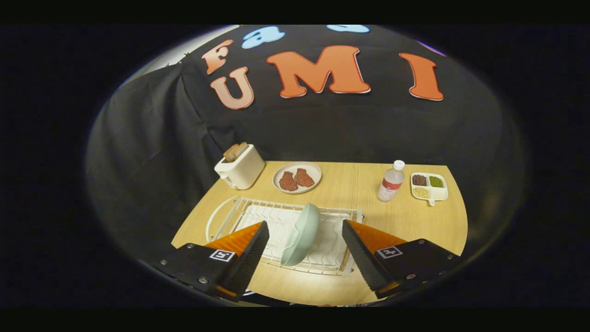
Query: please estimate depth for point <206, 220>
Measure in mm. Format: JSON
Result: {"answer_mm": 530}
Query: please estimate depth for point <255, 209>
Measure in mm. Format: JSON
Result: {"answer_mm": 514}
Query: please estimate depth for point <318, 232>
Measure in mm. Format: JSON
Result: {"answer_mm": 396}
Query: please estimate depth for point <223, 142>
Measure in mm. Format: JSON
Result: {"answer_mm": 849}
